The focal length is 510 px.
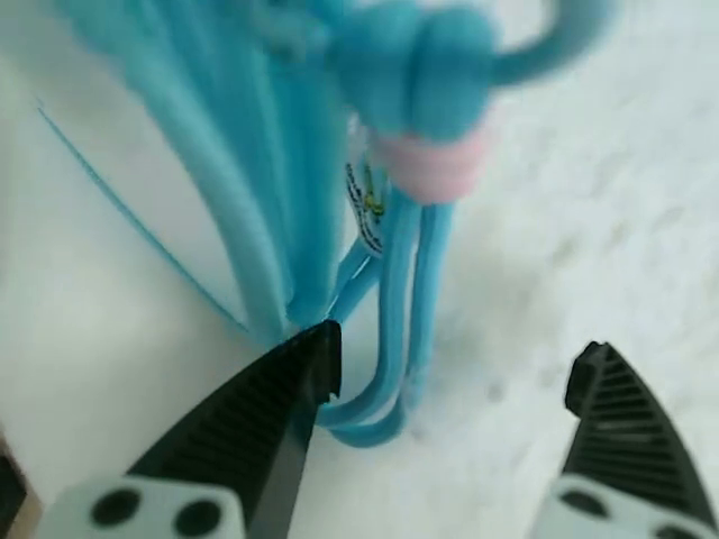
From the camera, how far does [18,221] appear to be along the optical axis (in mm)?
156

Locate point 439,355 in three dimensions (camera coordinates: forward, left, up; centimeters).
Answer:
(15.0, -2.1, -2.5)

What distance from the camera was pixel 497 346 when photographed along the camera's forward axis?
0.150 meters

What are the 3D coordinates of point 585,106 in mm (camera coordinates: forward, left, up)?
(166, -70, 54)

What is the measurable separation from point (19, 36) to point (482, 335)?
18.1 centimetres

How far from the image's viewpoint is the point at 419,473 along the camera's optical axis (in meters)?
0.143

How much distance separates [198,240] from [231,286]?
0.018m

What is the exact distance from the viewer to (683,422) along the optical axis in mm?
145

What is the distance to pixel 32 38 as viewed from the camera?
169 millimetres

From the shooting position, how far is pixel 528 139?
0.538 feet

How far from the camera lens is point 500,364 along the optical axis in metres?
0.149

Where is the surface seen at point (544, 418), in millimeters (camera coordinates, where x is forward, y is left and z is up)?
(146, -50, -43)

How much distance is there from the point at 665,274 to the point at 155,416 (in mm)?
157

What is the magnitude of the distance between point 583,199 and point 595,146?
0.74 inches

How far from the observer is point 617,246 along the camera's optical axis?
0.156 m

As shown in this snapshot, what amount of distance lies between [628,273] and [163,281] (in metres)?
0.141

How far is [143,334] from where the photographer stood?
151 millimetres

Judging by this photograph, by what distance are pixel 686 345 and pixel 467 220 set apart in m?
0.074
